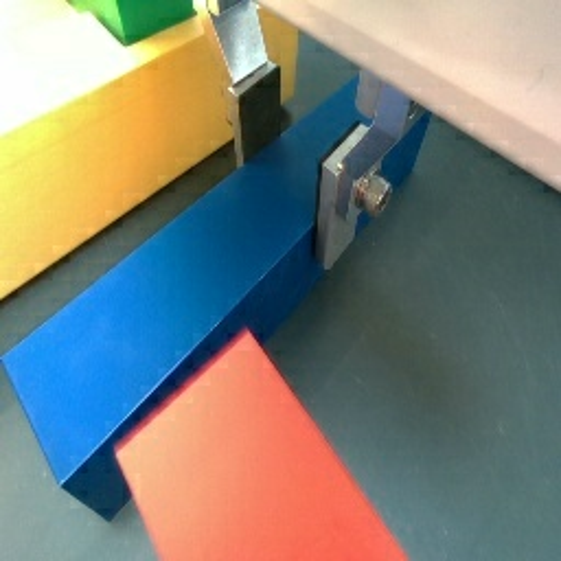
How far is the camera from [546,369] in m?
0.147

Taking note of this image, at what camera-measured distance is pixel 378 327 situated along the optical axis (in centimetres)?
15.2

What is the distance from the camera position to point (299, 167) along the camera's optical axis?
0.155m

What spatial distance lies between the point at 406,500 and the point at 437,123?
0.608 ft

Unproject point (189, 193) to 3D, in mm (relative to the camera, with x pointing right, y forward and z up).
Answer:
(-45, 182, 34)

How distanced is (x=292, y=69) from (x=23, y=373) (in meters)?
0.181

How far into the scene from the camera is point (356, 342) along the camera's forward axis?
0.148m

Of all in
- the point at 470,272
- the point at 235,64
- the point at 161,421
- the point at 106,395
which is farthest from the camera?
the point at 470,272

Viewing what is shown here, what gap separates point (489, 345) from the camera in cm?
15.1

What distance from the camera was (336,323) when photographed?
0.152m

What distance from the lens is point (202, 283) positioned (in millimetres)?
123

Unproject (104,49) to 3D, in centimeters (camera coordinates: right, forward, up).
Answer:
(-7.2, 14.4, 7.4)

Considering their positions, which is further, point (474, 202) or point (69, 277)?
point (474, 202)

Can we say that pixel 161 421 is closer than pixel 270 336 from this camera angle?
Yes

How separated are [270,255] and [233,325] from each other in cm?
2.5

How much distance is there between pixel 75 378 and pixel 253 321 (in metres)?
0.061

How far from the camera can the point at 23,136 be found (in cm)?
12.1

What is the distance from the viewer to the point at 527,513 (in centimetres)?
12.0

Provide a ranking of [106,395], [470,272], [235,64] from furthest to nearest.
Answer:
[470,272] → [235,64] → [106,395]

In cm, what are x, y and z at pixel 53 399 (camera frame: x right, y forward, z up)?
(-6.6, 10.1, -2.7)

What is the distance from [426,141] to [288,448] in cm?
20.4

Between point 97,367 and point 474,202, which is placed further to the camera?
point 474,202

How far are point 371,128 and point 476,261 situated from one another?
0.306ft
